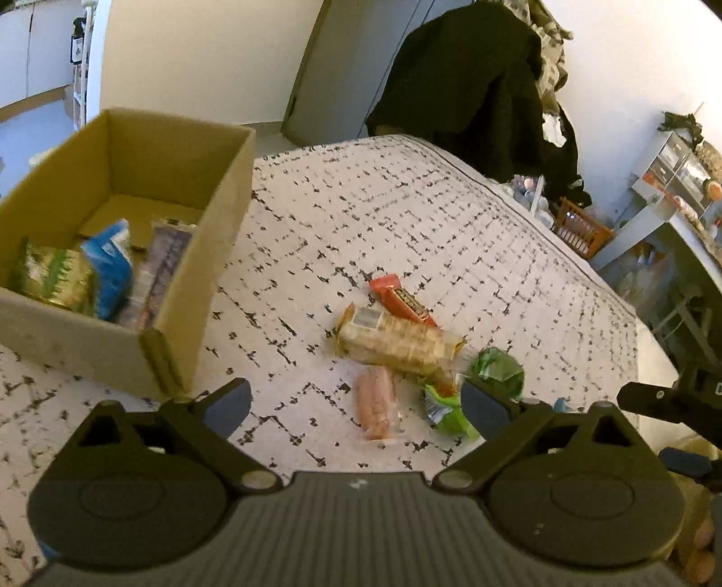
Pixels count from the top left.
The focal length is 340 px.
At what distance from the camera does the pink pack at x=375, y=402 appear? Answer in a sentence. Relative to the camera, the pink pack at x=375, y=402 sits at a depth of 20.4 centimetres.
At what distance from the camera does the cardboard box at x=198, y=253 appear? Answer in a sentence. Relative to the camera, the cardboard box at x=198, y=253 sits at a depth of 15.4 centimetres.
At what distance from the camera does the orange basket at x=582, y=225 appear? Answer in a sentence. Relative to the camera, the orange basket at x=582, y=225 sits at a depth of 53.6 centimetres.
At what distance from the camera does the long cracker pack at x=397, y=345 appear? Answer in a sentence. Relative to the camera, the long cracker pack at x=397, y=345 sits at a depth of 22.3 centimetres.
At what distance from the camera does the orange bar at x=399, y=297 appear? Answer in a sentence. Relative to the camera, the orange bar at x=399, y=297 sits at a depth of 27.9 centimetres.
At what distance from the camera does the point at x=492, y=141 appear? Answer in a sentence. Relative to the camera, the point at x=492, y=141 sits at a depth of 53.1 centimetres.
